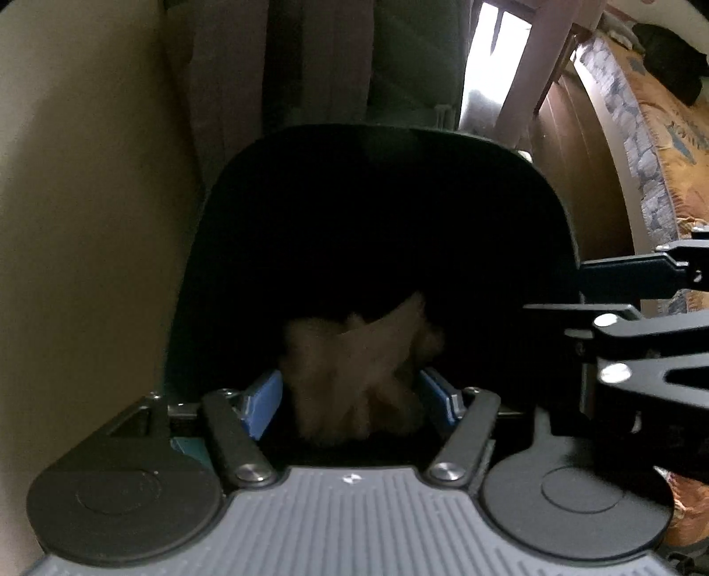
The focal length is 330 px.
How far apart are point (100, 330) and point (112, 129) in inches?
8.24

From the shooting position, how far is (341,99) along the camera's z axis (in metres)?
0.226

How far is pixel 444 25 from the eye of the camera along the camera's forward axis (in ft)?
0.622

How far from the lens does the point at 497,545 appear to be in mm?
41

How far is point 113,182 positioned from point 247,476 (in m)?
0.333

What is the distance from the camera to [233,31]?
172mm

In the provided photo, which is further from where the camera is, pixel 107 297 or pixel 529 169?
pixel 107 297

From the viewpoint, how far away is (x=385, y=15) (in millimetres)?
180

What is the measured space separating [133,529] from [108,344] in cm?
34.6

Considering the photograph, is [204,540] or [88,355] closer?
[204,540]

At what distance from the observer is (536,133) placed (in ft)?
3.311

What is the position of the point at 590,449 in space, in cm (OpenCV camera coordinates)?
(5.7, 3.6, 5.6)

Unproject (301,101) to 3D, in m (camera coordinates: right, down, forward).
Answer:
(-0.036, -0.154, 0.230)

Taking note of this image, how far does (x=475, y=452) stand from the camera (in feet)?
0.219

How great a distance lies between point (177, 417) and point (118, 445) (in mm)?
22

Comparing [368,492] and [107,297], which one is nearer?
[368,492]

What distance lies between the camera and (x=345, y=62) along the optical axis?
0.203 metres

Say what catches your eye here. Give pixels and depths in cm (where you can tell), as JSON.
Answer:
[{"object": "pale crumpled paper wad", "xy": [359, 367]}, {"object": "patterned bed cover", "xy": [655, 146]}, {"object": "dark green trash bin", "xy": [212, 247]}, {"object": "beige wall", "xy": [79, 199], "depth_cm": 22.6}]
